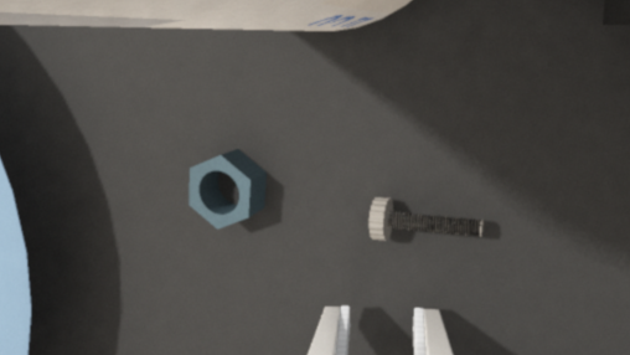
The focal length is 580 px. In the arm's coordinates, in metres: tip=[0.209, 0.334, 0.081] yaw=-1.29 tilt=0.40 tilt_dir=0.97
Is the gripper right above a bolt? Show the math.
Bolt: at (404, 220)
Going straight down, the gripper lands at: (388, 305)
Error right in the picture ~ 0.005 m
Error up in the picture ~ 0.024 m
Picture right, in the arm's axes = (cos(yaw), sin(yaw)) = (cos(-1.29), sin(-1.29)) = (0.277, -0.961)
Picture up, in the arm's axes = (-sin(yaw), cos(yaw)) = (0.961, 0.277)
Move = error right * picture right + error up * picture up = 0.005 * (0.277, -0.961) + 0.024 * (0.961, 0.277) = (0.024, 0.002) m
Target = tip + move = (0.209, 0.334) + (0.024, 0.002) = (0.233, 0.336) m
Distance to move = sqrt(0.024**2 + 0.002**2) = 0.024 m
Lined up (within 0.02 m)? 0.024 >= 0.02, so no
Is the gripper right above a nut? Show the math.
Nut: at (212, 196)
Going straight down, the gripper lands at: (388, 305)
Error right in the picture ~ -0.045 m
Error up in the picture ~ 0.024 m
Picture right, in the arm's axes = (cos(yaw), sin(yaw)) = (cos(-1.29), sin(-1.29)) = (0.277, -0.961)
Picture up, in the arm's axes = (-sin(yaw), cos(yaw)) = (0.961, 0.277)
Move = error right * picture right + error up * picture up = -0.045 * (0.277, -0.961) + 0.024 * (0.961, 0.277) = (0.011, 0.050) m
Target = tip + move = (0.209, 0.334) + (0.011, 0.050) = (0.220, 0.384) m
Distance to move = sqrt(0.011**2 + 0.050**2) = 0.051 m
Lined up (within 0.02 m)? 0.051 >= 0.02, so no
